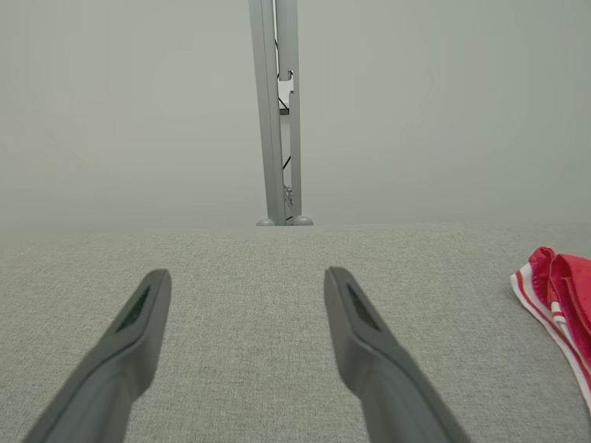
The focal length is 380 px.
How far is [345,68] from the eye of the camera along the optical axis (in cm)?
64.9

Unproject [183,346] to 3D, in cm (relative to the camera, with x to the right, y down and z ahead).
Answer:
(-7.8, 8.7, 25.4)

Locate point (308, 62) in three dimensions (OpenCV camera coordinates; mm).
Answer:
(19, -259, 648)

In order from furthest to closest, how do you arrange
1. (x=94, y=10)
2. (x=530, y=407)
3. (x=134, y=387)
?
(x=94, y=10), (x=530, y=407), (x=134, y=387)

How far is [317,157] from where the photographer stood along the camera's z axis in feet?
2.343

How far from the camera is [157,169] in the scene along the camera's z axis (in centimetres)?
71.7

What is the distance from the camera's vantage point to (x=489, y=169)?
2.332 ft

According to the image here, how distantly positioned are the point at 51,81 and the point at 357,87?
0.539 metres

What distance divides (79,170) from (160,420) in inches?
26.18

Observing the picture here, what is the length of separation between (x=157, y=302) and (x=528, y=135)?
74.1 centimetres

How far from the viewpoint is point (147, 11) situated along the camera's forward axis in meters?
0.603

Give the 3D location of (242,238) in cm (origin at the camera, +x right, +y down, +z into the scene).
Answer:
(-5.9, 1.9, 41.7)

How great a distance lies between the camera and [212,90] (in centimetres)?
65.6

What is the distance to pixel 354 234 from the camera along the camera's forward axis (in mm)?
422

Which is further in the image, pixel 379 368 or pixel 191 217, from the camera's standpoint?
pixel 191 217

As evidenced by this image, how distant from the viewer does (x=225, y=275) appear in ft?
1.113

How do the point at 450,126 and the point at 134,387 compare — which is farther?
the point at 450,126

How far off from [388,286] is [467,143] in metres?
0.465

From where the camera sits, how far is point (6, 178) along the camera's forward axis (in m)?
0.728

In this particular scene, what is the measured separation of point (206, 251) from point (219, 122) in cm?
35.8

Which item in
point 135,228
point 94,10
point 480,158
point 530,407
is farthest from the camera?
point 135,228

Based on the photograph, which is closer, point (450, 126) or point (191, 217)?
point (450, 126)

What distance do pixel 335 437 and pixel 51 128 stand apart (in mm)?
748
